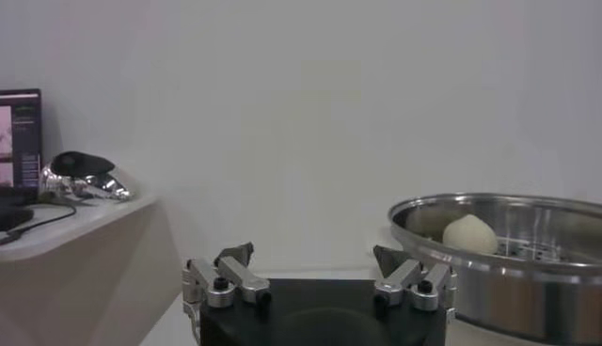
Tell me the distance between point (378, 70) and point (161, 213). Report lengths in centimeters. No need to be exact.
62 centimeters
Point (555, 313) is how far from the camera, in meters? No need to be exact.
0.25 meters
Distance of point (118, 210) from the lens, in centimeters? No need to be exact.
60 centimeters
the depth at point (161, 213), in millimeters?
763 millimeters
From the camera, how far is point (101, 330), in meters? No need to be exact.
0.81 meters
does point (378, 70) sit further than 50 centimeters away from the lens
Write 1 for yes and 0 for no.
1
